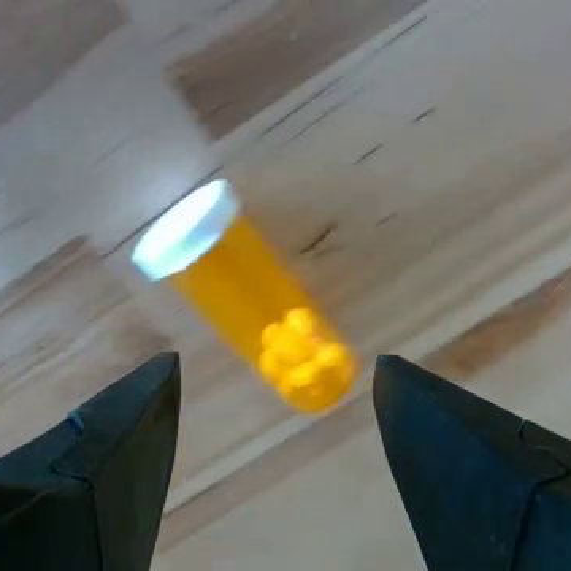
Q1. What's your best estimate of how long the white cap is?
A1. 3.1 cm

